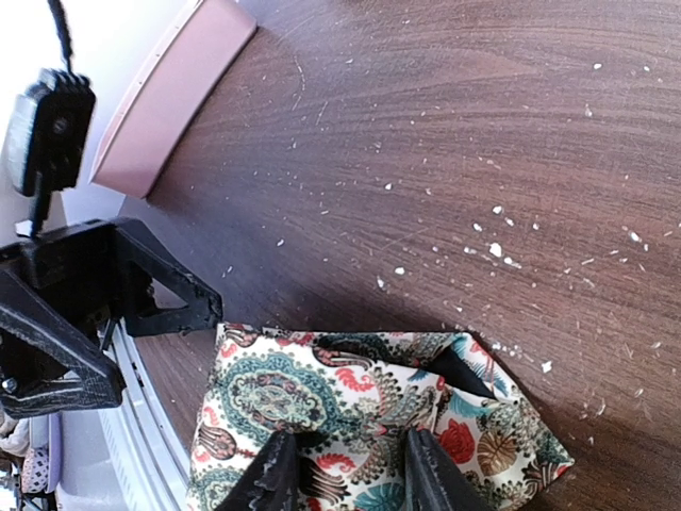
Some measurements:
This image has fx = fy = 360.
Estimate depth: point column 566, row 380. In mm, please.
90 mm.
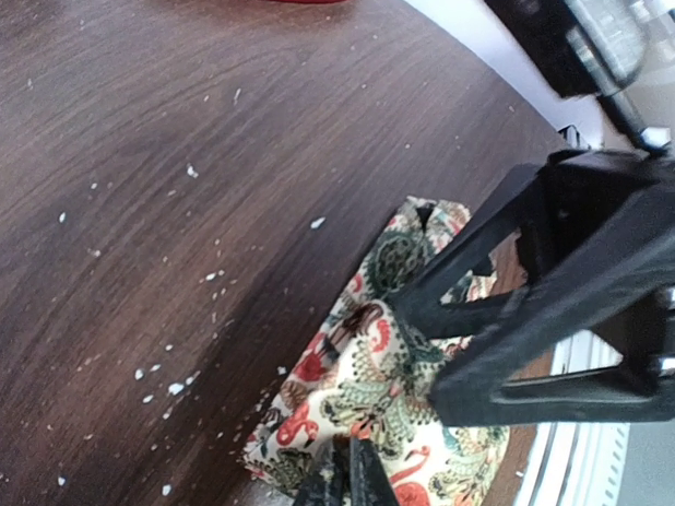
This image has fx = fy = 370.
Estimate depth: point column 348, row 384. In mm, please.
104 mm.
